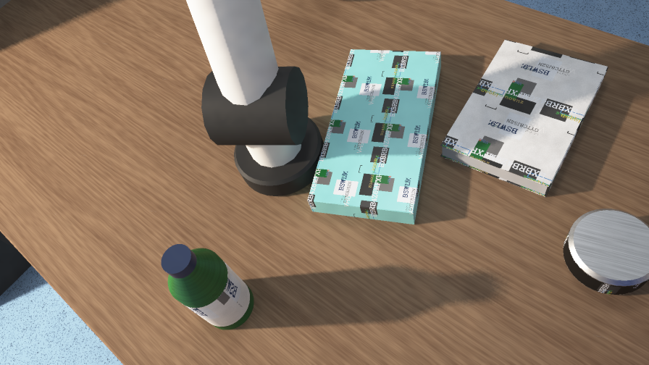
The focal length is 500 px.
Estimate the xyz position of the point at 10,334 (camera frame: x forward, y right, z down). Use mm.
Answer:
(1560, -979, 473)

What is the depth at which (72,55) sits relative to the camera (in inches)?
35.34

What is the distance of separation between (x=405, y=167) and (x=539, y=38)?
0.960 ft

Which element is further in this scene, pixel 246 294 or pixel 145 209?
pixel 145 209

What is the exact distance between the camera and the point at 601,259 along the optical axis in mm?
499

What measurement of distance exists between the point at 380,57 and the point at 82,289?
0.50m

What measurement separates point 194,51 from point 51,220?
1.136 feet

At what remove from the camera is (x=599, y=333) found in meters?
0.50

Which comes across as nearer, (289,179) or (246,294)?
(246,294)

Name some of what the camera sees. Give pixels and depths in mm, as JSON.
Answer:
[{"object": "book", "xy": [524, 115], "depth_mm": 616}, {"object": "can", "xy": [608, 251], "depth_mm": 501}, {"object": "box", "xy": [378, 136], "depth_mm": 635}, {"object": "bottle", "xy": [207, 286], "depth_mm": 489}]

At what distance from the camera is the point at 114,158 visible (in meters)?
0.75

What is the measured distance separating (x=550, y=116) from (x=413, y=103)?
16.6cm

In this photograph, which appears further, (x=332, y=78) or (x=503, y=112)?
(x=332, y=78)

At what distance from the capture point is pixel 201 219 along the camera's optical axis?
0.66 meters

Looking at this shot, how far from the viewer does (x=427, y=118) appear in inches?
24.99

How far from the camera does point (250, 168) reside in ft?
2.11

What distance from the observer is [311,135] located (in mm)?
651

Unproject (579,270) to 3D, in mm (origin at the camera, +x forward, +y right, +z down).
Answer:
(507, 259, 89)
